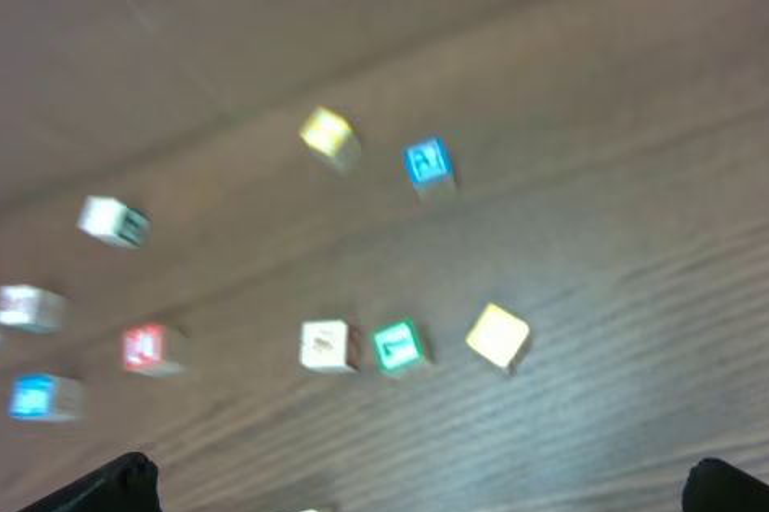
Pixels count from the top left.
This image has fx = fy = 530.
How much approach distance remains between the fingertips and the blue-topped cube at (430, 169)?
317mm

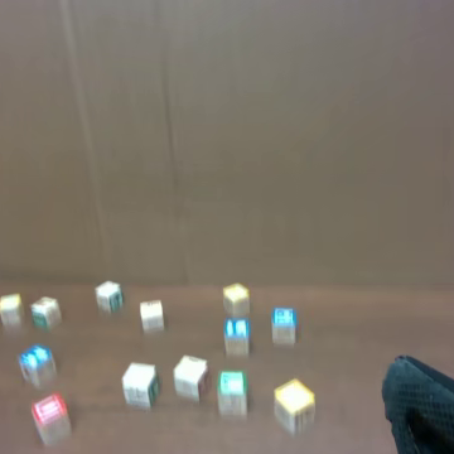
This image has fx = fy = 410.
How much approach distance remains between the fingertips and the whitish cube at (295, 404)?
220mm

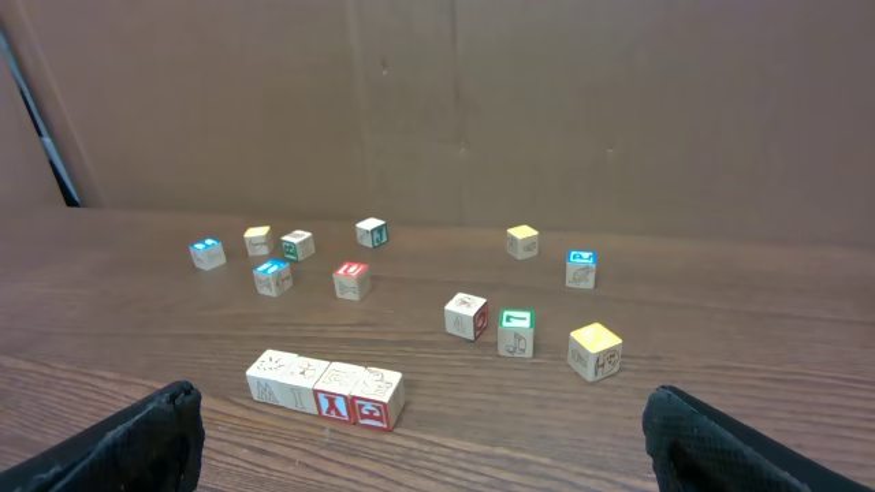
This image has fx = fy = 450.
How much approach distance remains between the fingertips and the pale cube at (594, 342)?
213mm

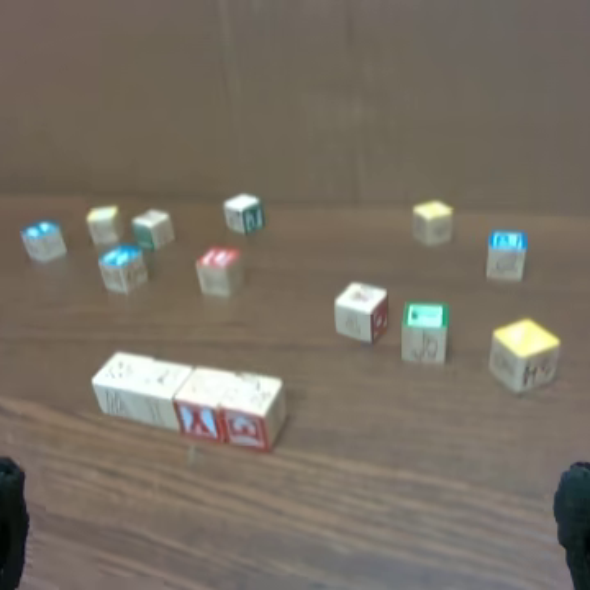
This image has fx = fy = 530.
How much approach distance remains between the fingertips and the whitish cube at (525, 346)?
213mm

